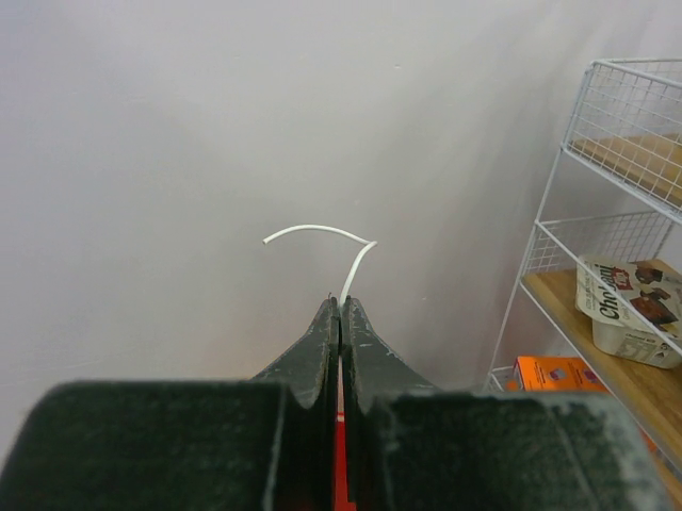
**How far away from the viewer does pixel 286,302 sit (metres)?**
Roughly 0.455 m.

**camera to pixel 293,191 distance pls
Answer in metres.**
It's 0.386 m away.

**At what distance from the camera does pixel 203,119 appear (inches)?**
That's 12.9 in.

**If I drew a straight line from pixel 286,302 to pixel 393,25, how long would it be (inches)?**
My estimate is 11.3 in.

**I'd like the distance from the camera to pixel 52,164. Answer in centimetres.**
About 31.2 cm from the camera.

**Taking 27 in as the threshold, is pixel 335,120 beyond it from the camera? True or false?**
false

